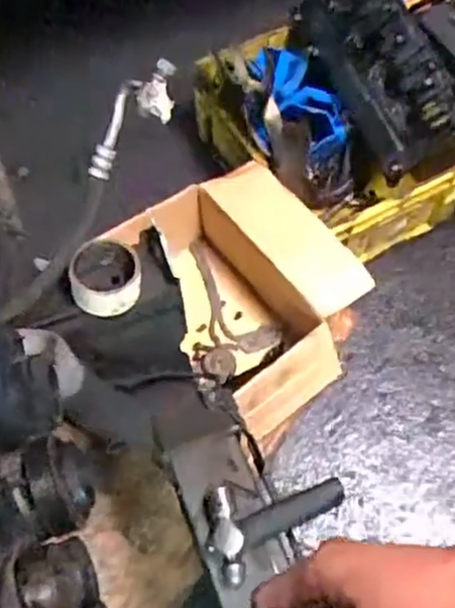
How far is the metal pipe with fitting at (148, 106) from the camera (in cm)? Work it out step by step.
Endpoints: (157, 61), (108, 180)
Physical size ≈ 13.9 cm
Apparent size = √((157 - 108)² + (180 - 61)²) = 129 px
Focal length ≈ 690 px
Distance = focal length × physical size / apparent size = 690 × 13.9 / 129 = 74.3 cm
